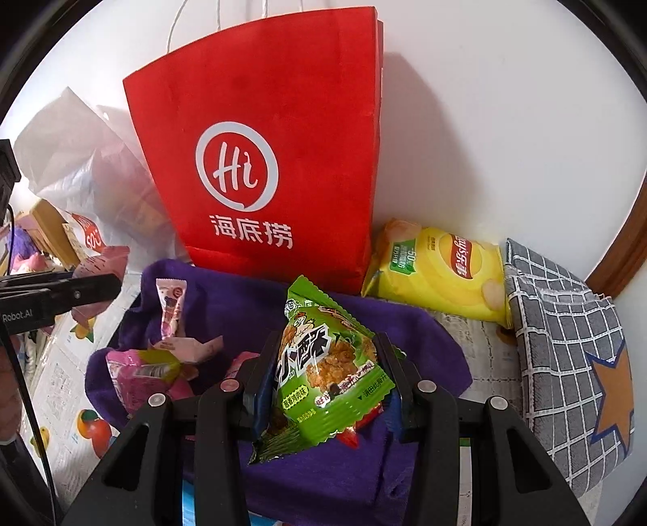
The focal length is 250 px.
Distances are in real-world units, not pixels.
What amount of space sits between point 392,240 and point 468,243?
9.9 cm

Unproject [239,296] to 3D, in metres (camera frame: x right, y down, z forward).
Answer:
(-0.100, 0.023, 0.265)

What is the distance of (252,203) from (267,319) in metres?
0.121

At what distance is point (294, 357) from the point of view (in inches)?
3.39

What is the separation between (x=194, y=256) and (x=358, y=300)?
0.212 m

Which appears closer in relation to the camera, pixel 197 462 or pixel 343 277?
pixel 197 462

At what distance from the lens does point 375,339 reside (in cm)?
10.4

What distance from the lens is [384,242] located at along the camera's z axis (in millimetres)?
274

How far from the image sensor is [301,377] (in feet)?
0.261

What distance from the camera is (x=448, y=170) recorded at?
0.804ft

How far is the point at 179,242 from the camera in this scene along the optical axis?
0.300m

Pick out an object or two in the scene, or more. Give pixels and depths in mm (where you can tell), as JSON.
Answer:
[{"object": "grey checked pouch", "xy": [566, 344]}, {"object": "yellow chips bag", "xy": [441, 271], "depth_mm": 248}, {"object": "green snack packet", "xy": [328, 364], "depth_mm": 80}]

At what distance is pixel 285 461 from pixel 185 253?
292 mm

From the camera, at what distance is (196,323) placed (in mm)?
253

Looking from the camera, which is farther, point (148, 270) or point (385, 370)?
point (148, 270)

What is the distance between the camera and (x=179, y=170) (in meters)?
0.189

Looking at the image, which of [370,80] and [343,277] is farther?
[343,277]

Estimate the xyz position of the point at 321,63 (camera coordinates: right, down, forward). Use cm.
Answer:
(-0.4, -12.2, 10.5)
